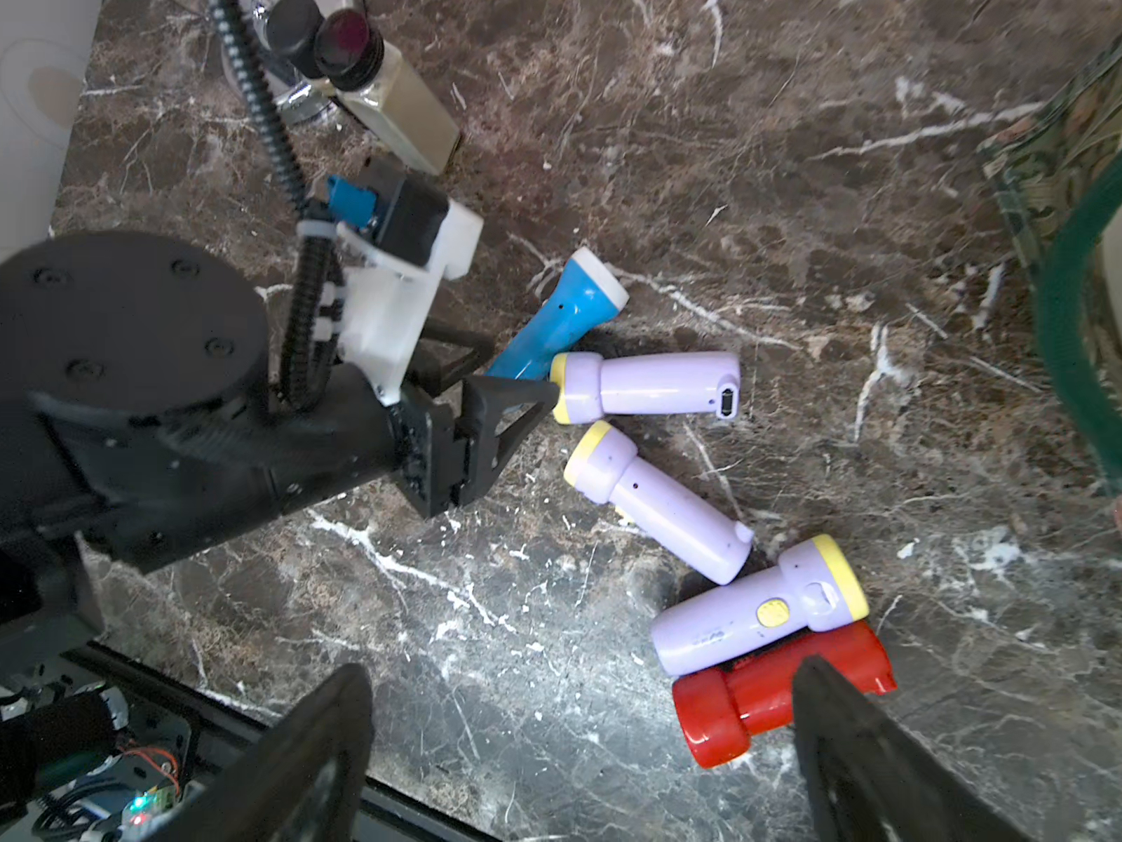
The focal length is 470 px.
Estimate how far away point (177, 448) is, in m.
0.125
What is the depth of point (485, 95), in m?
0.386
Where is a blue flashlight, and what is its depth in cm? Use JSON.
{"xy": [590, 296], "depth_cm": 30.5}
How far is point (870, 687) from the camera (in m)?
0.257
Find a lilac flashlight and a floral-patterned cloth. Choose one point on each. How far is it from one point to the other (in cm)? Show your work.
Lilac flashlight: at (609, 471), depth: about 29.2 cm
Floral-patterned cloth: at (1043, 159), depth: about 27.1 cm
Difference across the image: about 30.2 cm
Depth difference = 29.2 - 27.1 = 2.1 cm
Total distance = sqrt(difference across the image^2 + depth difference^2) = sqrt(30.2^2 + 2.1^2) = 30.3 cm
